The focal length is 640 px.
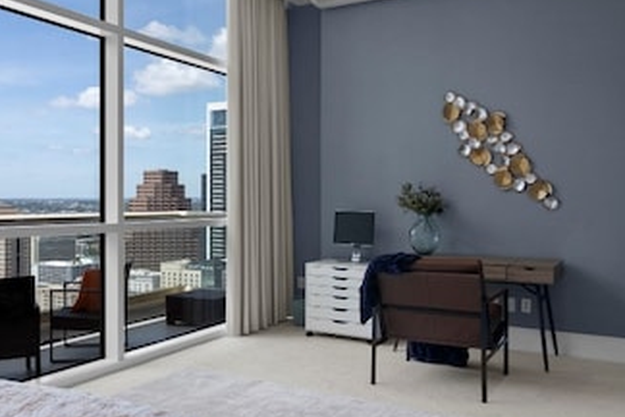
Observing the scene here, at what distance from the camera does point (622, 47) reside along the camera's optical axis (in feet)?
16.1

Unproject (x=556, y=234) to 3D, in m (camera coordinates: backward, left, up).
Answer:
(-5.12, -1.83, -0.20)

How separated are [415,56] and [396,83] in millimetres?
273

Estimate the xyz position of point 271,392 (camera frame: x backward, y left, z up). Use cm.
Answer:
(-384, 26, -110)

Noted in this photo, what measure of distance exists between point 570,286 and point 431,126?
1647mm

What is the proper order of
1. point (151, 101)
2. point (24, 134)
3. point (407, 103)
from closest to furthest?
point (24, 134)
point (151, 101)
point (407, 103)

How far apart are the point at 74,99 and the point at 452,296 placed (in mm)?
2691

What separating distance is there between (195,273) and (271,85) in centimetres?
186

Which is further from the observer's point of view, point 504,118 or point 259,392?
point 504,118

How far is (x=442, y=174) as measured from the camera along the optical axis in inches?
216

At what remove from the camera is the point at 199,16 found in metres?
5.26

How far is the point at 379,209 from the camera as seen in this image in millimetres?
5782

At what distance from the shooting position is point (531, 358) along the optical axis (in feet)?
16.2

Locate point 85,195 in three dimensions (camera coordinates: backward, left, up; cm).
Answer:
(-422, 154, 9)

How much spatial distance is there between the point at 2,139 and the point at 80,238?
865 millimetres

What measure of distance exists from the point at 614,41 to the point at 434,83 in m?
1.32

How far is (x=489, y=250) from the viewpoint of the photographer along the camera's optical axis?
5.32m

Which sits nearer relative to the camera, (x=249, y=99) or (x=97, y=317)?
(x=97, y=317)

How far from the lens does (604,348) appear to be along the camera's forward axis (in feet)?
16.3

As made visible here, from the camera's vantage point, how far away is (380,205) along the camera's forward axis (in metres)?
5.77

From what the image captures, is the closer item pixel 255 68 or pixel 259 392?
pixel 259 392

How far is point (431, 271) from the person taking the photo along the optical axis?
390 centimetres

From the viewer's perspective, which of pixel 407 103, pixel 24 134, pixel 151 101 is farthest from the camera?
pixel 407 103
